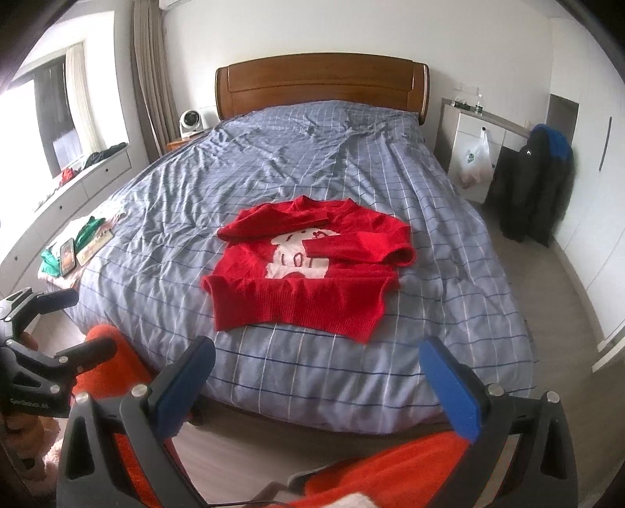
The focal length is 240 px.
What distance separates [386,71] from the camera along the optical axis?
134.7 cm

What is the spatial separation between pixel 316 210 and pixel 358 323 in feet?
1.127

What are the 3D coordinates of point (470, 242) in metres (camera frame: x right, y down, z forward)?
(0.385, -0.063, 0.507)

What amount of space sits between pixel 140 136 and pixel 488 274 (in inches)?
115.89

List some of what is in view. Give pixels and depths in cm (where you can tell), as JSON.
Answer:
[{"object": "phone", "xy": [66, 255]}, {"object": "bed", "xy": [449, 313], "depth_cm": 39.4}]

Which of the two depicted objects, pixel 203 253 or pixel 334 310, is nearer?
pixel 334 310

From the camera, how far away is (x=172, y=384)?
0.072 meters

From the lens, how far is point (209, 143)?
1238mm

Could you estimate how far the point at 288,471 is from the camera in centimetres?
55.2

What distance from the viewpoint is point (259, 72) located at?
1.497 m

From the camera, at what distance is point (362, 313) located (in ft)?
1.265

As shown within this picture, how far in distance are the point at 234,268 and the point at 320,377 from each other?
10.58 inches

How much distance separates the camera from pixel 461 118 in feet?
3.936

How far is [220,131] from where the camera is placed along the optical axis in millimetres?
1439

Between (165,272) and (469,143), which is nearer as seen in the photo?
(165,272)

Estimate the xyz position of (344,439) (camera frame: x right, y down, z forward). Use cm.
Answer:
(9.2, 55.7, 63.8)

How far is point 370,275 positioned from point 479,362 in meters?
0.249

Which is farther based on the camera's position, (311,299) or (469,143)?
(469,143)
